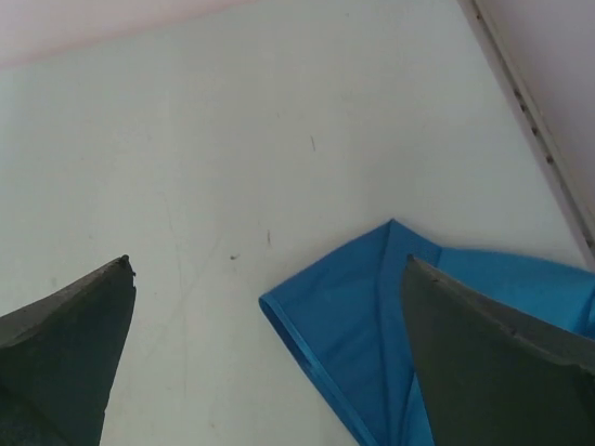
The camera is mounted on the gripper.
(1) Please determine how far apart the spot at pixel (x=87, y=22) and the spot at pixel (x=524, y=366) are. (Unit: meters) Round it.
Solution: roughly 0.85 m
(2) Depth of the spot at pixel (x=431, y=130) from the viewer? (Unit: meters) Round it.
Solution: roughly 0.58 m
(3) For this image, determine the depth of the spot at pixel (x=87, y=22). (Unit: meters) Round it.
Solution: roughly 0.74 m
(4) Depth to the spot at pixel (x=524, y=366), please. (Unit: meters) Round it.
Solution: roughly 0.08 m
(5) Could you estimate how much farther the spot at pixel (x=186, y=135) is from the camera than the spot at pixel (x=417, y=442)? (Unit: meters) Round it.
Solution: roughly 0.21 m
